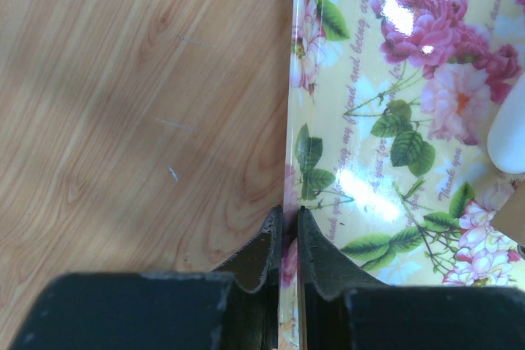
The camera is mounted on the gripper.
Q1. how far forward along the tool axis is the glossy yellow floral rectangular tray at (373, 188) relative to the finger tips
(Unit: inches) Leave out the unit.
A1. 0.3

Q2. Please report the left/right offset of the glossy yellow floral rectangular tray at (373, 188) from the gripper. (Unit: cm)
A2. 3.9 to the right

